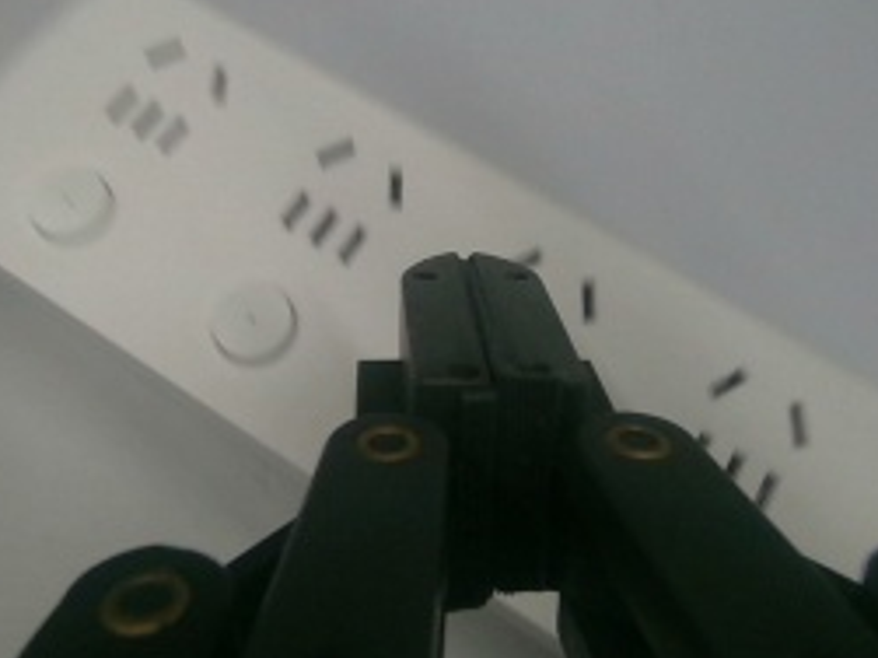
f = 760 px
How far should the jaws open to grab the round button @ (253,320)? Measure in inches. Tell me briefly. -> Probably around 0.6 inches.
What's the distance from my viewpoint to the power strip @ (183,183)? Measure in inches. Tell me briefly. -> Roughly 5.7 inches.
